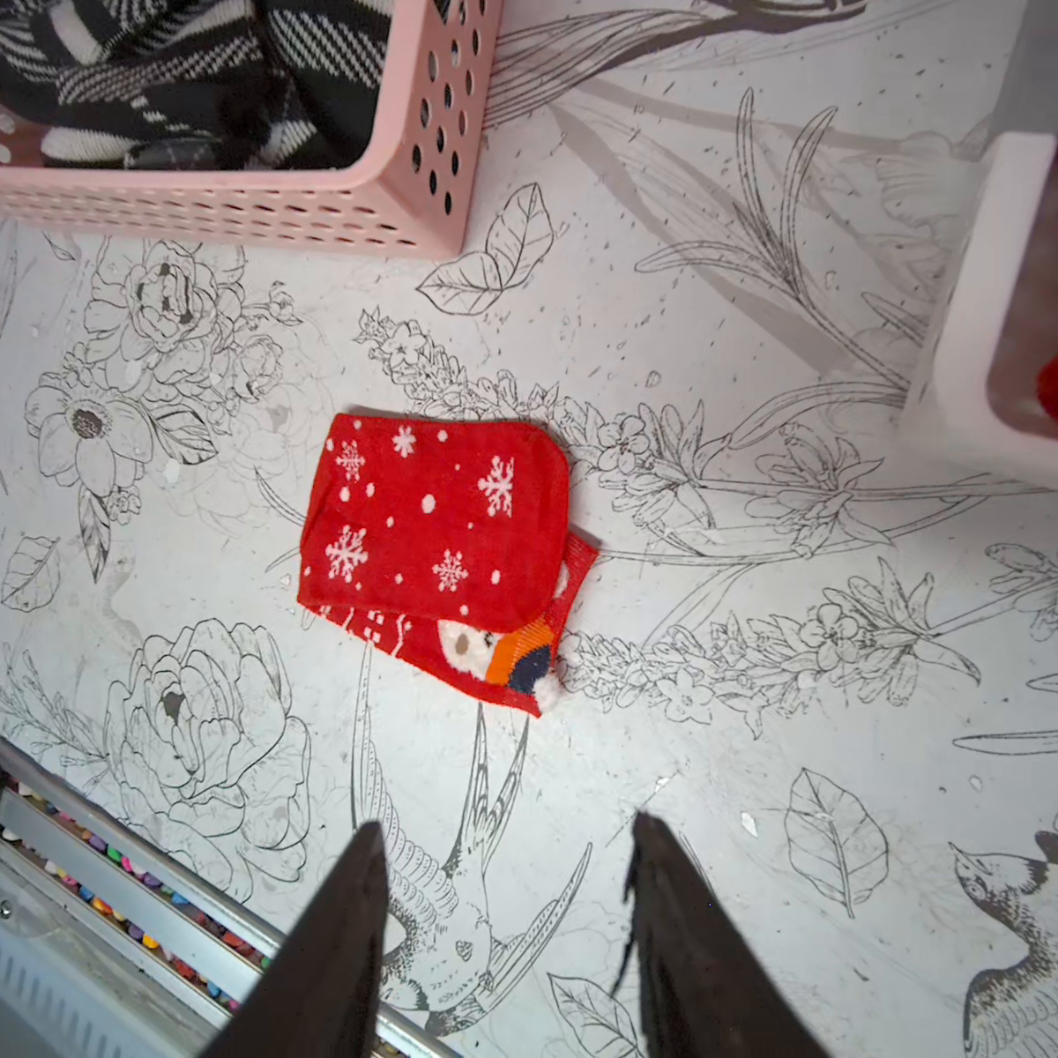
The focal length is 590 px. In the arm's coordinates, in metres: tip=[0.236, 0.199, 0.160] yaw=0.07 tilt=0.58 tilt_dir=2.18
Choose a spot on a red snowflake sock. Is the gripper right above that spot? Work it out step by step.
Red snowflake sock: at (444, 556)
Where the gripper would land: (632, 666)
Offset right in the image ≈ -0.076 m
Offset up in the image ≈ 0.040 m
Image right, in the arm's axes = (cos(yaw), sin(yaw)) = (cos(0.07), sin(0.07)) = (0.998, 0.070)
Image up, in the arm's axes = (-sin(yaw), cos(yaw)) = (-0.070, 0.998)
Move = offset right × image right + offset up × image up = -0.076 × (0.998, 0.070) + 0.040 × (-0.070, 0.998) = (-0.079, 0.035) m
Target = tip + move = (0.236, 0.199) + (-0.079, 0.035) = (0.157, 0.234) m
Length of the move = √((-0.079)² + 0.035²) = 0.086 m
Lined up (within 0.02 m)? 0.086 ≥ 0.02, so no
